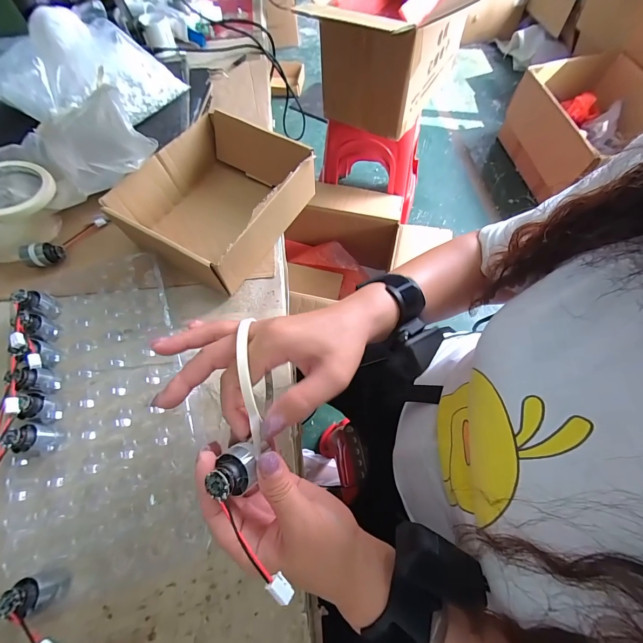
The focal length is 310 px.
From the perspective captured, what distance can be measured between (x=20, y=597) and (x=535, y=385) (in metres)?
0.419

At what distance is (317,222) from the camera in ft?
3.313

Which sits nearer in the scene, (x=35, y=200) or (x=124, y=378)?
(x=124, y=378)

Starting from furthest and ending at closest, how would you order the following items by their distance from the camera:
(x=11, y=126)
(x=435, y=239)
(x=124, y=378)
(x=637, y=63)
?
1. (x=637, y=63)
2. (x=435, y=239)
3. (x=11, y=126)
4. (x=124, y=378)

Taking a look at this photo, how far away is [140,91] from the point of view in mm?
442

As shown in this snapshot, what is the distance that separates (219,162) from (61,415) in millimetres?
397

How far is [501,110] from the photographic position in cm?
163.5

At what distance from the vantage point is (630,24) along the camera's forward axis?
3.837 ft

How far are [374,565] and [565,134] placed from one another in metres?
1.727

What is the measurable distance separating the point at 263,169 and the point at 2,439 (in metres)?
0.421

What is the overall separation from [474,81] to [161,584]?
2338 millimetres

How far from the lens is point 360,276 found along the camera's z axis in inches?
44.38

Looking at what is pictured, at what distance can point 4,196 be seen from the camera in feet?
1.261

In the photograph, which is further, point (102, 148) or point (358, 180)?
point (358, 180)

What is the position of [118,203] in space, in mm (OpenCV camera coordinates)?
(-254, -148, 396)

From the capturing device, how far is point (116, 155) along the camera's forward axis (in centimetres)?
37.0

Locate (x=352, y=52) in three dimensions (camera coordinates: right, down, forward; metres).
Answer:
(0.067, -0.576, 0.681)

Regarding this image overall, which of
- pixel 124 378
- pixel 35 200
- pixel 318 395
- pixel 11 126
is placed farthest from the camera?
pixel 11 126

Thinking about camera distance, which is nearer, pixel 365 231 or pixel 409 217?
pixel 365 231

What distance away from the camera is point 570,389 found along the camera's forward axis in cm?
19.0

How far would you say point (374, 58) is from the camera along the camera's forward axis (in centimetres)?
69.3

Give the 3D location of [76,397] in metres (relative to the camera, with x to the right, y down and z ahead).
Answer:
(-0.271, 0.084, 0.347)

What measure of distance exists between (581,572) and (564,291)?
15.5 centimetres
